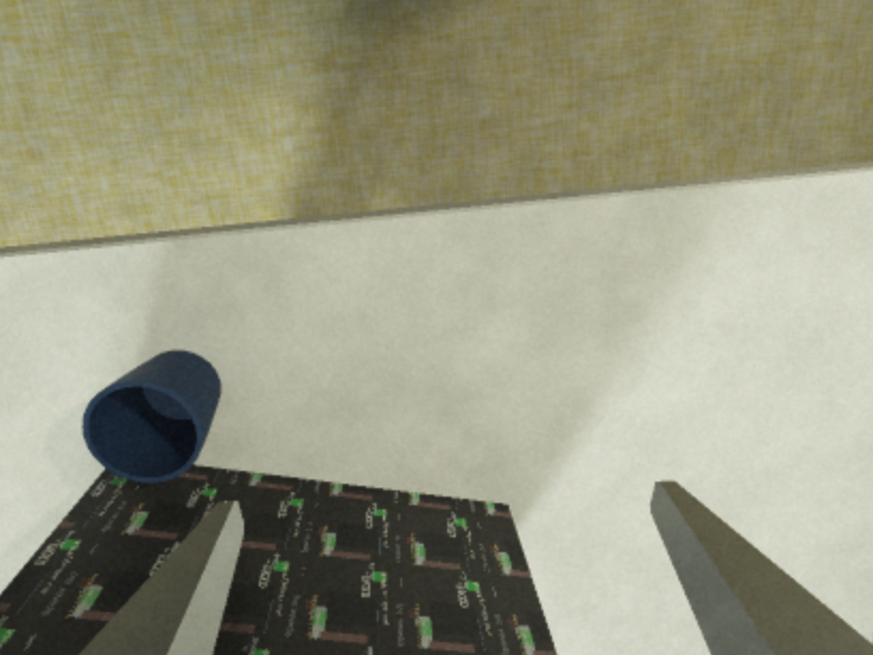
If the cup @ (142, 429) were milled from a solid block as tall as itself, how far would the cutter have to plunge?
Approx. 5.1 cm
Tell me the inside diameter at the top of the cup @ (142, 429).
Approx. 5.3 cm
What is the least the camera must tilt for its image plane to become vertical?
Approx. 69°
